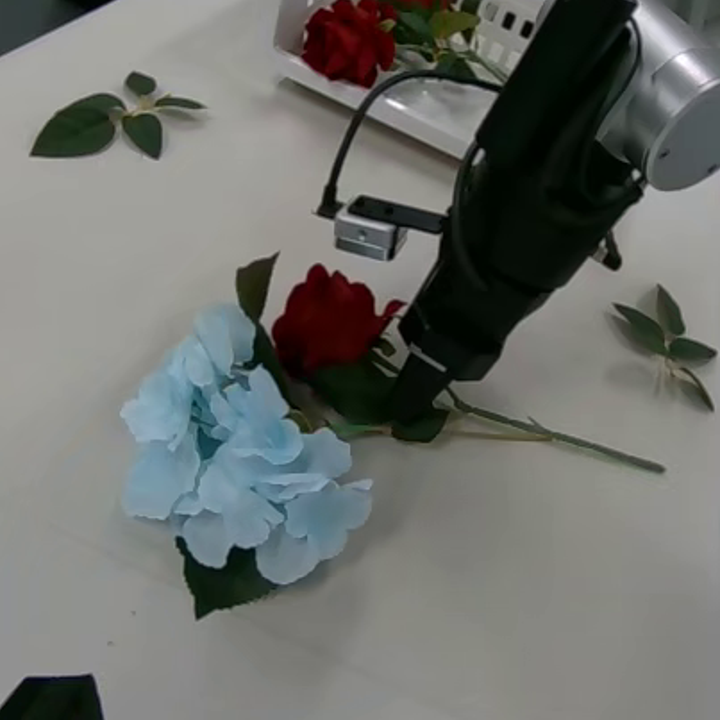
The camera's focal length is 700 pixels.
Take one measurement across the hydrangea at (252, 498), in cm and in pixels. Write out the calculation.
Actual size ≈ 14.3 cm
Endpoints: (154, 371), (309, 572)
Size in pixels = √((309 - 154)² + (572 - 371)²) = 254 px
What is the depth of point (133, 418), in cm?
38.5
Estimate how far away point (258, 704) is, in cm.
35.5
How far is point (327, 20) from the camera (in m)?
0.674
